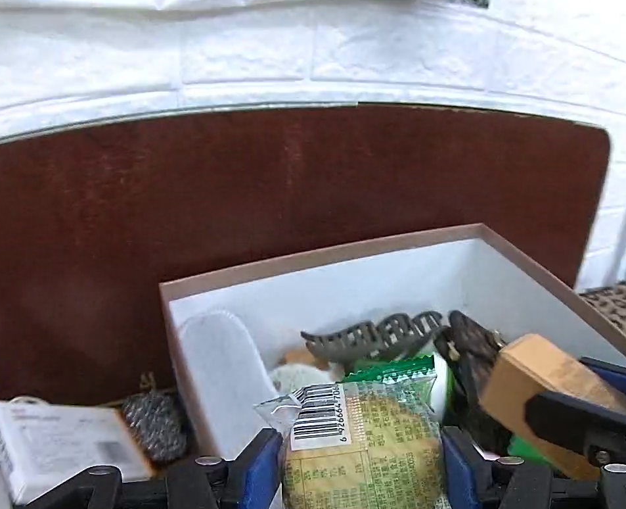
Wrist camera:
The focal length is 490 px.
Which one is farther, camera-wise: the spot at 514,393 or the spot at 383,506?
the spot at 514,393
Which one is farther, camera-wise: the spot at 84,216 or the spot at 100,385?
the spot at 100,385
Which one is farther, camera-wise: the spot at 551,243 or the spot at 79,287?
the spot at 551,243
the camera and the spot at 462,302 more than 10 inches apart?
yes
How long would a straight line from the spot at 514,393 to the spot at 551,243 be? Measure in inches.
16.8 inches
